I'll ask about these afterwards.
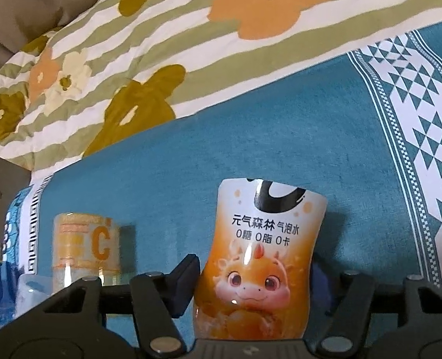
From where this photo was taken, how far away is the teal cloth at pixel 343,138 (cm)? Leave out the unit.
17.3
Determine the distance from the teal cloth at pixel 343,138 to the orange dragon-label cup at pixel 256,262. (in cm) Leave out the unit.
10.7
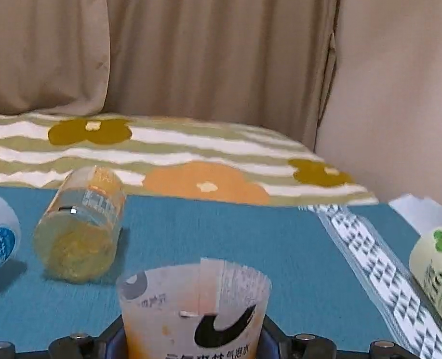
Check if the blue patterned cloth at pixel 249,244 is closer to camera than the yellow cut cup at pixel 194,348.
nope
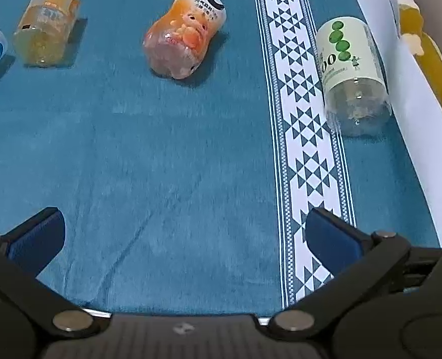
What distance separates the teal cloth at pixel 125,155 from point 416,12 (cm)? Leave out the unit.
61.0
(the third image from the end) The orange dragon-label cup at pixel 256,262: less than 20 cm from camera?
yep
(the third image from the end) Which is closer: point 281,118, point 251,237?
point 251,237
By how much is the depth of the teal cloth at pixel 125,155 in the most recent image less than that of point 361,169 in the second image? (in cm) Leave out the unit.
75.1
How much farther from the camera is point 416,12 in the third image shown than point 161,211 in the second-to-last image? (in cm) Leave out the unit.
25.1
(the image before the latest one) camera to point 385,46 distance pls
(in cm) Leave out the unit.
99.0
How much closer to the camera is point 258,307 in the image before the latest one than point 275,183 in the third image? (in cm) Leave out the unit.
21.5
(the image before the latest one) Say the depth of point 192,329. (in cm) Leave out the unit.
9.9
